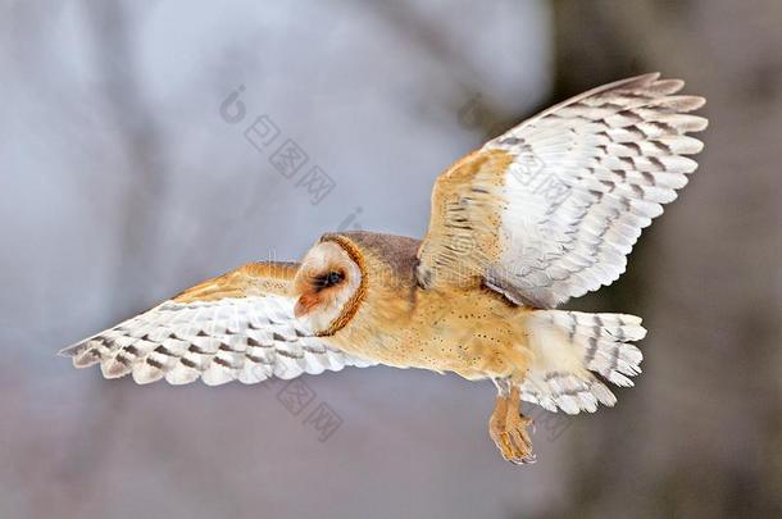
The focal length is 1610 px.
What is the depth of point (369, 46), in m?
2.197
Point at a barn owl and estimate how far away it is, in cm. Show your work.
Position in the image: (457, 273)
Edge pixels: (77, 365), (692, 171)
Apparent size = √((692 − 77)² + (365 − 171)²) = 645 px
Physical size ≈ 60.0 cm
Depth = focal length × physical size ÷ apparent size = 1610 × 60.0 ÷ 645 = 149.8 cm
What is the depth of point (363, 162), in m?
2.002
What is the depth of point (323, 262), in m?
1.446
